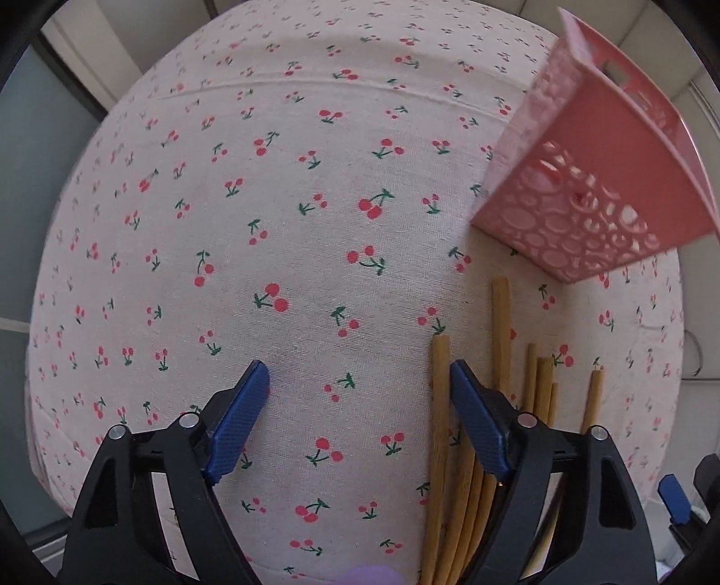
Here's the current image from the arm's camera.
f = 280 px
is the spot at (x=455, y=249) closer than 6 centimeters to the camera
Yes or no? Answer: No.
The spot at (x=550, y=276) — depth? Answer: Around 12.3 centimeters.
From where this photo was taken, how far away is the spot at (x=137, y=321)? Answer: Around 11.7 centimeters.
What is the true 3D distance from the spot at (x=447, y=501) to the spot at (x=308, y=201)? Answer: Around 16.4 centimeters.
In this picture, how far from the camera is the spot at (x=196, y=337)? Answer: Around 11.7 centimeters.
Can you estimate how far the spot at (x=137, y=321) is from the spot at (x=455, y=249)? Answer: Around 17.3 centimeters.
what is distance of the spot at (x=327, y=121) to the camera Answer: Around 13.7 centimeters.
